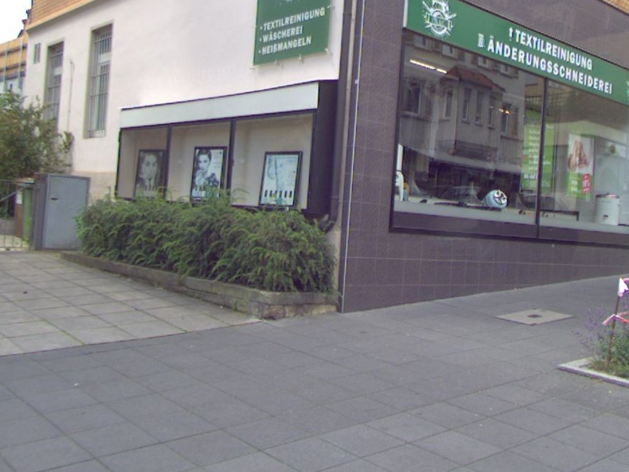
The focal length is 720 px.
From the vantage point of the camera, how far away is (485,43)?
940 cm

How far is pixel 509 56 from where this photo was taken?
976cm

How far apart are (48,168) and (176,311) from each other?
26.2 ft

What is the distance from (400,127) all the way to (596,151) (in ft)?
16.0

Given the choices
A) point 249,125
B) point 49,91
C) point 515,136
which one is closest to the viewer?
point 249,125

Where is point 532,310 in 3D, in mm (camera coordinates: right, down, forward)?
(2549, 832, 8511)

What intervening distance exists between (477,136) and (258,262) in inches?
156

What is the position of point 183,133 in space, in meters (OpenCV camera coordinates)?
(-1.96, -1.49, 10.72)

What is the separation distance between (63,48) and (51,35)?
778 millimetres

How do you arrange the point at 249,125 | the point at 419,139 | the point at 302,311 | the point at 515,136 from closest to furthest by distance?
the point at 302,311, the point at 249,125, the point at 419,139, the point at 515,136

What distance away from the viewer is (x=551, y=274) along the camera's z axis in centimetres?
1082

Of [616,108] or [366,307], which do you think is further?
[616,108]

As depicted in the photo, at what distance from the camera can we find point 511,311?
8460mm

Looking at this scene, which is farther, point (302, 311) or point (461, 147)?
point (461, 147)

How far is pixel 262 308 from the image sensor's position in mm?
7544

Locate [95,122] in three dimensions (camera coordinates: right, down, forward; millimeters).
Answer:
(-4195, -2099, 13644)

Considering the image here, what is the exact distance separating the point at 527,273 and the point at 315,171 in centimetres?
400

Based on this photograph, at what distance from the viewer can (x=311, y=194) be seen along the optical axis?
8028mm

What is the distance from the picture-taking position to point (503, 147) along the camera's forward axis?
11.8 m

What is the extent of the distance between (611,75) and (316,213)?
20.2 ft

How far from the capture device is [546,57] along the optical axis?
1035cm

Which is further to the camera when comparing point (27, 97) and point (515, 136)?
point (27, 97)

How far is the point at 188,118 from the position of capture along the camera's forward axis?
32.9ft
